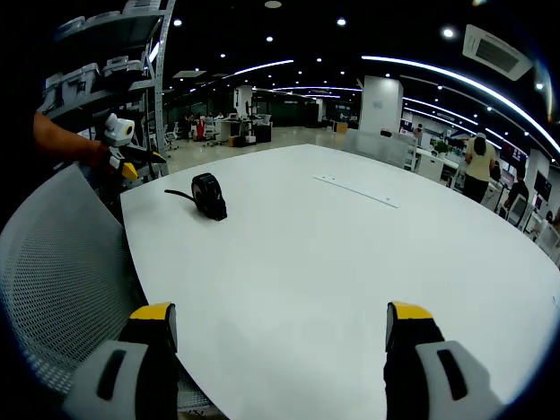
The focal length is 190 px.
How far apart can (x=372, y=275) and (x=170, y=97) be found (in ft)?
23.939

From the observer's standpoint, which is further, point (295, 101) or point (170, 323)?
point (295, 101)

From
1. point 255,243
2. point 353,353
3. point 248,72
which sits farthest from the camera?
point 248,72

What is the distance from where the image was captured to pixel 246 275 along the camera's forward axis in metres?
0.263

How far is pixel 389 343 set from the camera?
0.070m

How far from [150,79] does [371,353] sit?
1377 millimetres

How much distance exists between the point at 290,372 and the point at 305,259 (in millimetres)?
182

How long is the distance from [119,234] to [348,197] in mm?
603

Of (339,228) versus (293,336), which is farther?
(339,228)

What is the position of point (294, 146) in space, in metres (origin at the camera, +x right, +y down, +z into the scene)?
(0.093, -0.403, 1.158)

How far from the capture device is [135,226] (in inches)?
13.89

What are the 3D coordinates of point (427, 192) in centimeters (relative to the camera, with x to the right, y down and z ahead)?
(62.9, -8.1, 62.9)

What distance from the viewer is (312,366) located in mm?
148

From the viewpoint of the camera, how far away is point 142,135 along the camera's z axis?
0.909 meters

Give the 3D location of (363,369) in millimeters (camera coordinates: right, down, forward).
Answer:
(92, 174, 137)

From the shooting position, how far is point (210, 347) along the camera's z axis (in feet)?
0.527

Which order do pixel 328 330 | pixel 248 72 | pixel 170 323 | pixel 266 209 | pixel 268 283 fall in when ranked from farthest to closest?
pixel 248 72 → pixel 266 209 → pixel 268 283 → pixel 328 330 → pixel 170 323

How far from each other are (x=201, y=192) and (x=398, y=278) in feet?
1.328

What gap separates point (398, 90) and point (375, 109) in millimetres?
1016

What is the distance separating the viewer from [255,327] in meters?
0.192

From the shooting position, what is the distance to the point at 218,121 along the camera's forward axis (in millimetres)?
4680

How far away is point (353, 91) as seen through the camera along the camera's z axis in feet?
16.975

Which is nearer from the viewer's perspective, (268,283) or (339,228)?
(268,283)
